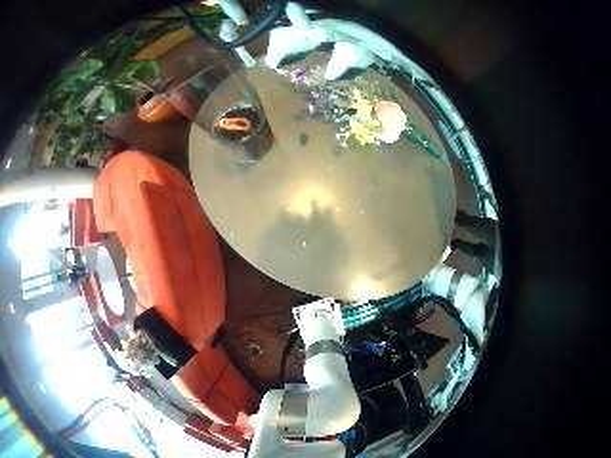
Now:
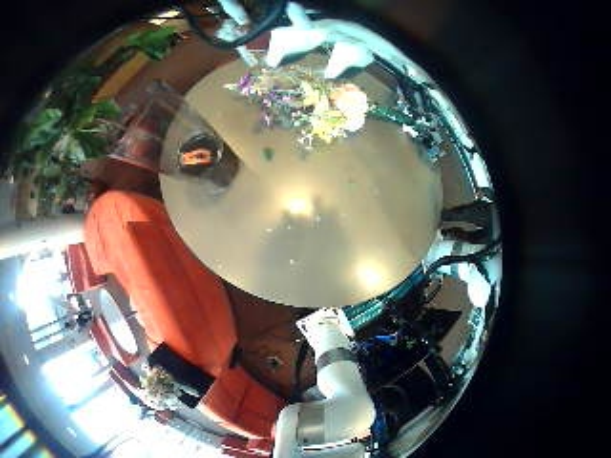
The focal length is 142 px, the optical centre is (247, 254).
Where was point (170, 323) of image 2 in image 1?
[164, 290]
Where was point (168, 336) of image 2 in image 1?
[159, 302]
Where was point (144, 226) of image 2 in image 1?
[158, 189]
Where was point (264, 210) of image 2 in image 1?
[288, 190]
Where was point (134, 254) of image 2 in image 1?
[143, 214]
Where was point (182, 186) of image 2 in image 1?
[213, 147]
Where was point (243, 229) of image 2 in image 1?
[263, 204]
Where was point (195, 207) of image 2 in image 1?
[220, 173]
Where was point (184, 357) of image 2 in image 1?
[170, 326]
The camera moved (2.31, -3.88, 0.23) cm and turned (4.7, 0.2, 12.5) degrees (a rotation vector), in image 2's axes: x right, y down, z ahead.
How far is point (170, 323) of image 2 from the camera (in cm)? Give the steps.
In image 1: (164, 290)
Lens distortion: too large to triangulate
Depth ≈ 63.4 cm
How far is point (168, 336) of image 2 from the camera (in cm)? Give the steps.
In image 1: (159, 302)
Lens distortion: too large to triangulate
Depth ≈ 65.6 cm
